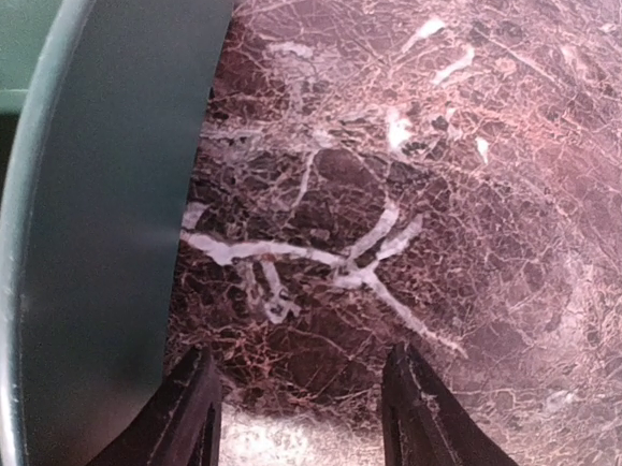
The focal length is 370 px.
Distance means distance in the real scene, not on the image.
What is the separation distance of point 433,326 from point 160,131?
99mm

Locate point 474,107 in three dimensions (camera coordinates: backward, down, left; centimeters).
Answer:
(-11.6, -4.4, -5.7)

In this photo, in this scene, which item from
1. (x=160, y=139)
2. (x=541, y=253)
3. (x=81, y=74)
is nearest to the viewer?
(x=81, y=74)

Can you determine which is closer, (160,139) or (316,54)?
(160,139)

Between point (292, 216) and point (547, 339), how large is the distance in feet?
0.337

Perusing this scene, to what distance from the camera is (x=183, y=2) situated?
0.070 metres

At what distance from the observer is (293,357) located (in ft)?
0.379

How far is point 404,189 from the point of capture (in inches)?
4.56

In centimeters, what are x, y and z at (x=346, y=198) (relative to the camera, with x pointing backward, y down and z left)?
(-11.6, -1.1, -1.1)

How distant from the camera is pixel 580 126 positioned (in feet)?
0.374

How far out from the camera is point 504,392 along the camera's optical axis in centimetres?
11.2

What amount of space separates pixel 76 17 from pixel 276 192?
0.272ft

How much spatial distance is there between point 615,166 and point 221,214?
154 millimetres

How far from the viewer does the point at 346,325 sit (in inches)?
4.53

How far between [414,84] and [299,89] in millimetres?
40

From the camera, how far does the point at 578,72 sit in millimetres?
115

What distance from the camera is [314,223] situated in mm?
116

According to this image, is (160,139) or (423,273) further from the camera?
(423,273)

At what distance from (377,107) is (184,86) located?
2.48 inches

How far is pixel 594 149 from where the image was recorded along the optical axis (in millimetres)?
114

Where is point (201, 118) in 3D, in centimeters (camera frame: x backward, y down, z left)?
(-11.1, -3.7, 3.5)

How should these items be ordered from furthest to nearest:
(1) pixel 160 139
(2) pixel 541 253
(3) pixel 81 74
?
(2) pixel 541 253 > (1) pixel 160 139 > (3) pixel 81 74
